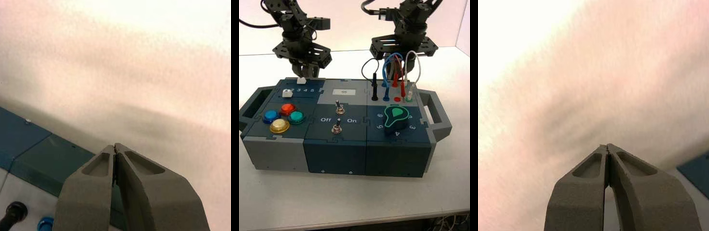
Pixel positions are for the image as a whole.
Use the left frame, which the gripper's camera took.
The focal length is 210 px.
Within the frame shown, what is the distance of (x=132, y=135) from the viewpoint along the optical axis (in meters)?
0.212

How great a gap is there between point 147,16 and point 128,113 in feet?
0.314

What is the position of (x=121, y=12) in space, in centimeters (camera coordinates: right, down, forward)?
(0.5, -10.0, 20.0)

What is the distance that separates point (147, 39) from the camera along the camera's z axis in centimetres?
20.1

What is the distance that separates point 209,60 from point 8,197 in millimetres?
208

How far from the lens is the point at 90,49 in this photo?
204mm

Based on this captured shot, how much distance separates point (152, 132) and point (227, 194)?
100 millimetres

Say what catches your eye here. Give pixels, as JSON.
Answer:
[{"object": "black plug", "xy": [13, 211]}]

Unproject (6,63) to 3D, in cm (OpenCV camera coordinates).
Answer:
(-11.4, -5.5, 20.8)

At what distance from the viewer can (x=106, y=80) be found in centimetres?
20.7

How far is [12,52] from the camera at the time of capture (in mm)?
206

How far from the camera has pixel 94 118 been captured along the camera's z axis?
0.692ft

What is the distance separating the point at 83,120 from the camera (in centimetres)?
21.1

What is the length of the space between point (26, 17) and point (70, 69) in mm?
70

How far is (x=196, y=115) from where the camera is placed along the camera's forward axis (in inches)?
8.17
